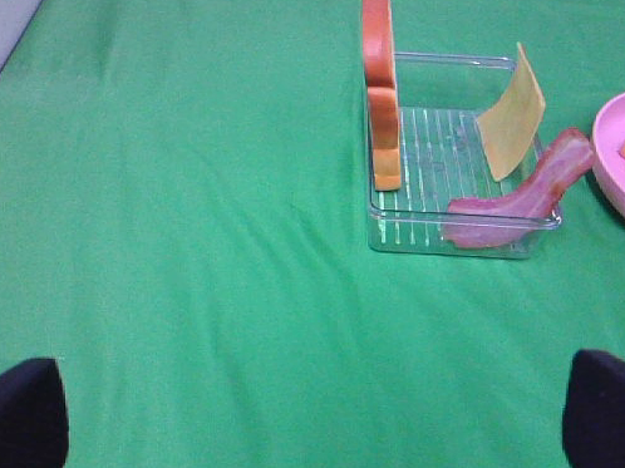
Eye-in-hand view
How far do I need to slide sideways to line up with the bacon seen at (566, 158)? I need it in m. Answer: right: 0.178 metres
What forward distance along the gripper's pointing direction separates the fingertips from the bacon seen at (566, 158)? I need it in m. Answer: 0.316 metres
